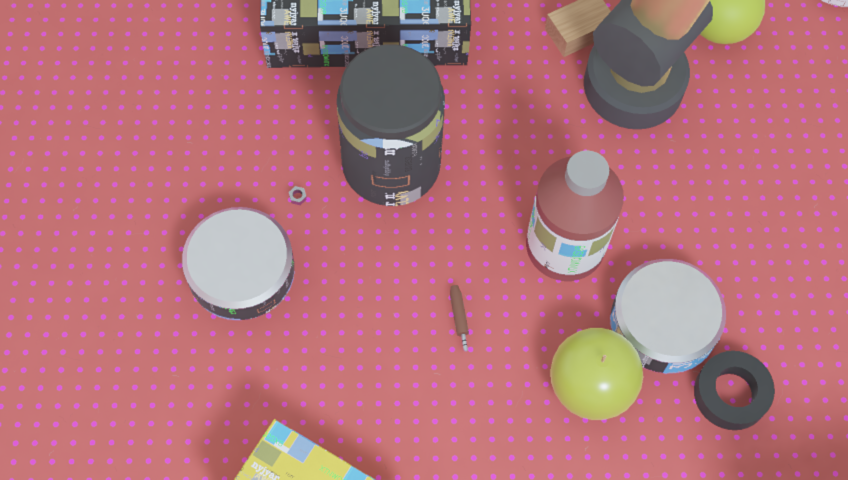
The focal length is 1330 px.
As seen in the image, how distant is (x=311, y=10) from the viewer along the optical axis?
107.4 centimetres

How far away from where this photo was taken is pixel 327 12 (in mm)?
1074

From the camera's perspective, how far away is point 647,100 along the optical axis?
1.083 meters

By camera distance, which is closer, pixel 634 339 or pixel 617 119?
pixel 634 339

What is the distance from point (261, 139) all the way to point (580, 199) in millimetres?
293

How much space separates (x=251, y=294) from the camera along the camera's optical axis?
1010 millimetres

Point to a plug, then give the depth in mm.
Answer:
(459,314), 1034 mm

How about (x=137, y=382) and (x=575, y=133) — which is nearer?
(x=137, y=382)

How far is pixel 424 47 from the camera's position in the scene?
3.622 feet

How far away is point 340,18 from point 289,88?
0.085 meters

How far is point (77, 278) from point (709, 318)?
49.4 centimetres

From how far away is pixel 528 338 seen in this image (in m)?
1.037

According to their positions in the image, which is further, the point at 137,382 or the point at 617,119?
the point at 617,119

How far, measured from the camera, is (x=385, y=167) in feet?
3.310

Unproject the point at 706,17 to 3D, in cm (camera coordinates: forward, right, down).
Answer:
(103.0, 22.0, -17.3)

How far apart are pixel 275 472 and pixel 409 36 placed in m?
0.381

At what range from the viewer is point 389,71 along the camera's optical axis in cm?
98.2

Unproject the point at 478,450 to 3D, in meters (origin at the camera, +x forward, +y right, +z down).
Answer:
(1.001, 0.041, 0.159)
